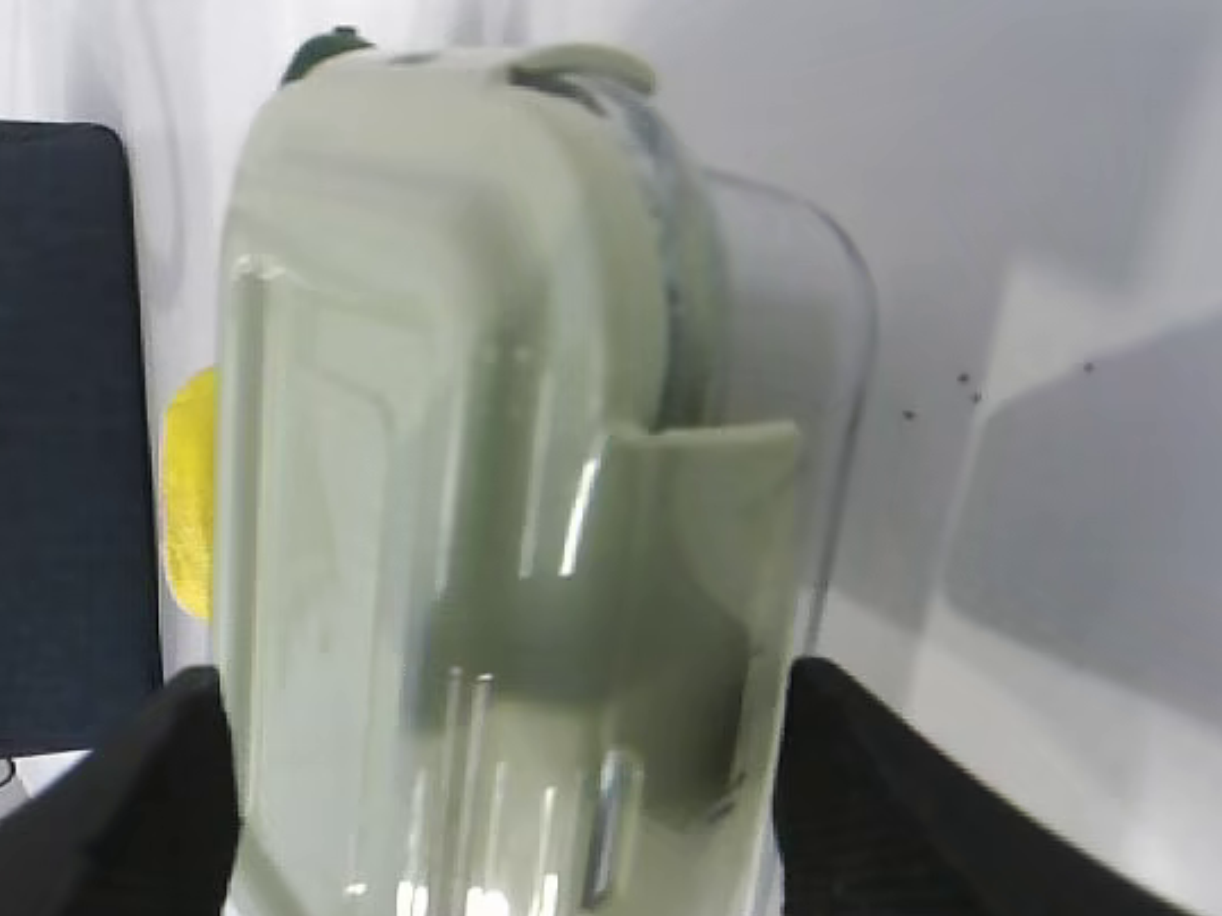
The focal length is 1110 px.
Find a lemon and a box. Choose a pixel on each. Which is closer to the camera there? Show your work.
Lemon: at (189, 518), depth ~ 24.7 cm
Box: at (461, 590), depth ~ 9.7 cm
Depths: 9.7 < 24.7
Answer: box
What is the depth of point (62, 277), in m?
0.39
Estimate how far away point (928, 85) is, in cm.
12.7
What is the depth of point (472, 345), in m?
0.09
